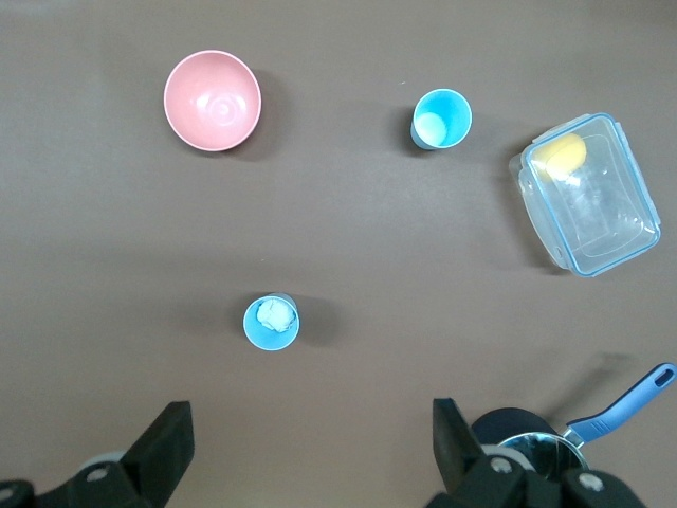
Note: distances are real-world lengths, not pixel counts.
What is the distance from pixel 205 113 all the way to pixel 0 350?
499 millimetres

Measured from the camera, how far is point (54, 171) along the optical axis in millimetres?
614

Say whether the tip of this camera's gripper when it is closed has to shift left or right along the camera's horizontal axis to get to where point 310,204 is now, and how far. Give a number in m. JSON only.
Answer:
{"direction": "left", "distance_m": 0.035}

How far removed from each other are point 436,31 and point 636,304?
0.519 meters

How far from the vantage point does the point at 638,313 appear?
63.8 cm

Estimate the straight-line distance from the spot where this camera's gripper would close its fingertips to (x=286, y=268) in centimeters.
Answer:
47.5

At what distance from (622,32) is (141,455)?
76.8 centimetres

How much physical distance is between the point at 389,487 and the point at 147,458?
660mm

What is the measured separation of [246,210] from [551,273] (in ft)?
1.571

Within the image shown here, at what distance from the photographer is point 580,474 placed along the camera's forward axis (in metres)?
0.098

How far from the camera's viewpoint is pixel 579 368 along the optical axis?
0.649 m

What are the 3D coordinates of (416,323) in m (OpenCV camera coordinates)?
(0.118, 0.106, 0.641)

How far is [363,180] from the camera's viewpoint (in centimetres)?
61.6

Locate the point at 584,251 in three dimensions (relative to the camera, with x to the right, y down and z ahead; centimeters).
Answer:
(35.3, -0.6, 58.9)

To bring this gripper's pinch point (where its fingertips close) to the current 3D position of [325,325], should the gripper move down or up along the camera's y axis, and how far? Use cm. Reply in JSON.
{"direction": "down", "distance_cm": 4.9}

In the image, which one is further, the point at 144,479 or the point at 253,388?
the point at 253,388

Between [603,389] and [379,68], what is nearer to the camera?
[379,68]

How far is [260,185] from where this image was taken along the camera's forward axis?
61.7 centimetres

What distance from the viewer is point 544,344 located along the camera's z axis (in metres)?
0.644

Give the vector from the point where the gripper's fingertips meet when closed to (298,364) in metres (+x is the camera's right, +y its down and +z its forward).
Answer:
(-0.056, 0.113, 0.485)

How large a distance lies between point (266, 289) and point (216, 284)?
0.078 m

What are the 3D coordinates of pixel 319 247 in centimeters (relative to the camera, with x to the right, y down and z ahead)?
(-3.2, -1.3, 62.7)

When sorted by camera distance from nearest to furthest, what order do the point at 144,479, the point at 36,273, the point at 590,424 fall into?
the point at 144,479 < the point at 590,424 < the point at 36,273

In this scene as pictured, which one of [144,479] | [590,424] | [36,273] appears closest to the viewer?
[144,479]

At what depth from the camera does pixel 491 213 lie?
0.621 metres

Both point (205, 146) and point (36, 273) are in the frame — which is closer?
point (205, 146)

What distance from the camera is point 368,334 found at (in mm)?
643
